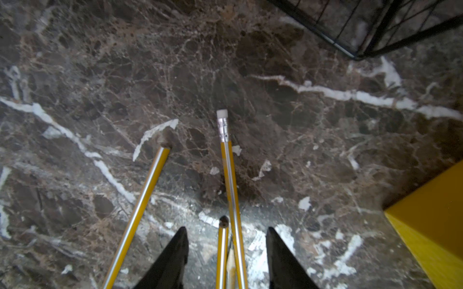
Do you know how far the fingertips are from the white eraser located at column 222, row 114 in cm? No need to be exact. 7
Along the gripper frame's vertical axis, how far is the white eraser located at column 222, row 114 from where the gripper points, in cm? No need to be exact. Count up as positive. 6
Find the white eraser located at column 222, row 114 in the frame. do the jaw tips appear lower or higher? lower
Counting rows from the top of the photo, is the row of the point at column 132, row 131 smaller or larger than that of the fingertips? smaller
